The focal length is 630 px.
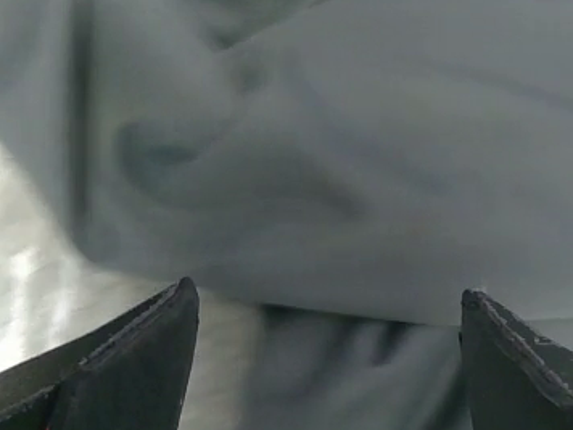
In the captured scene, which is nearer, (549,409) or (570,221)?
(549,409)

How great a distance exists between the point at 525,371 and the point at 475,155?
5.21 inches

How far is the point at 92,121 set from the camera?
0.674ft

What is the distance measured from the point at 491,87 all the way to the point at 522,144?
24 mm

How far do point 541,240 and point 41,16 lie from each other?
180mm

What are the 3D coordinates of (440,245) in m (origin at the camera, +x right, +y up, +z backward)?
(0.051, -0.010, -0.205)

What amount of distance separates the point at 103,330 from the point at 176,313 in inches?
0.87

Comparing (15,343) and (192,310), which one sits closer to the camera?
(192,310)

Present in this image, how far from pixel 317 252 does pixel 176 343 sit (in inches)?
2.88

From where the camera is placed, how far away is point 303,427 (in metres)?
0.195

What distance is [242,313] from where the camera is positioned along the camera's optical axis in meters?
0.224

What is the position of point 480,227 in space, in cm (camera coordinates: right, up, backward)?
(6.6, -0.4, -21.0)

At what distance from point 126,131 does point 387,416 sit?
12.5 cm

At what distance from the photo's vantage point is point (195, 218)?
0.204 m

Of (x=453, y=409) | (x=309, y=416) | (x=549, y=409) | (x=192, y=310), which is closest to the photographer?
(x=549, y=409)

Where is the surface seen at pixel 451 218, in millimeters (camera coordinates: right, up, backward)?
(55, -1, -207)

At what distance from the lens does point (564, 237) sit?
22.2cm

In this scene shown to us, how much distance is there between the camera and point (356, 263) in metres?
0.201

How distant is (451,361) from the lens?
0.205 m

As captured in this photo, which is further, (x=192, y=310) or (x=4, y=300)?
(x=4, y=300)

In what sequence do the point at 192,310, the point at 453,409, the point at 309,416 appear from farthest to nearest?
the point at 453,409 > the point at 309,416 > the point at 192,310

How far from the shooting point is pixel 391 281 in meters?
0.203

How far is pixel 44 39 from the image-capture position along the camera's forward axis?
200 millimetres
